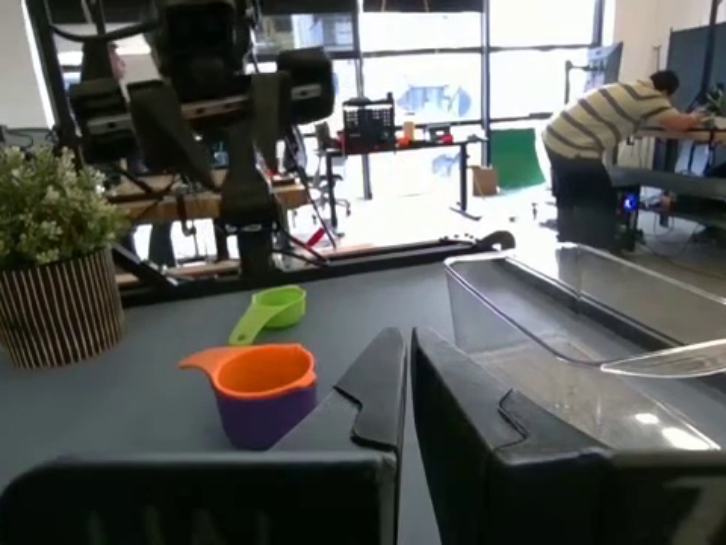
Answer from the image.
gap fingertips the purple cup (meters): 0.280
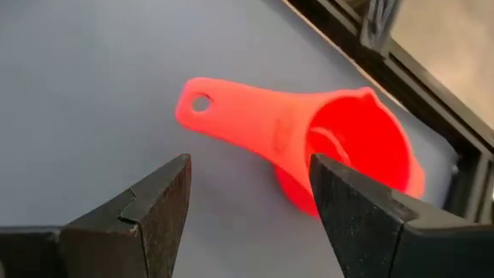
gap fingertips the red cup (meters): 0.096
